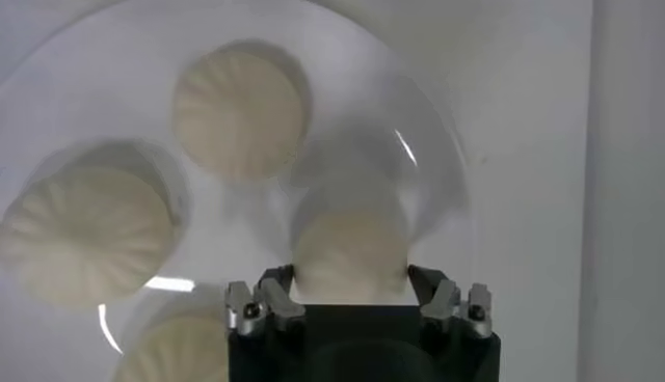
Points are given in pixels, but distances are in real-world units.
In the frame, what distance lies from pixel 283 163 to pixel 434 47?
152mm

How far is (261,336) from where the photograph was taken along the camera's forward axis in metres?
0.143

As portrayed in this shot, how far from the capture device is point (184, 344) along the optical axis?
0.611ft

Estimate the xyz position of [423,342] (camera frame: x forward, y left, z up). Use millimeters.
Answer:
(143, -36, -61)

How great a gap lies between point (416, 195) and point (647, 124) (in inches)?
7.44

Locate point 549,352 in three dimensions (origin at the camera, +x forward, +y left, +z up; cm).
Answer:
(28.7, -17.9, -13.2)

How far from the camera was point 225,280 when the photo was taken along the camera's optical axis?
0.747 ft

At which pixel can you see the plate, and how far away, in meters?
[422,125], 0.245 meters

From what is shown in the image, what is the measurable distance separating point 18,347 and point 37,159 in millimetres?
106

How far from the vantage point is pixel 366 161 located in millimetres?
246

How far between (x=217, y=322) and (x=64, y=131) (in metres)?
0.143

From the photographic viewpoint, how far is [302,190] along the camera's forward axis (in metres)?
0.238

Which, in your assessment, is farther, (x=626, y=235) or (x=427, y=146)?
(x=626, y=235)

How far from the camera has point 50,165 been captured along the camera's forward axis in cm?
19.7

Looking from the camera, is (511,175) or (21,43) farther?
(511,175)

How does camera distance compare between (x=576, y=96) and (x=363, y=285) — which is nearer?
(x=363, y=285)

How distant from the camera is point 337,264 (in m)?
0.232

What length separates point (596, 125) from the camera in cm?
29.6
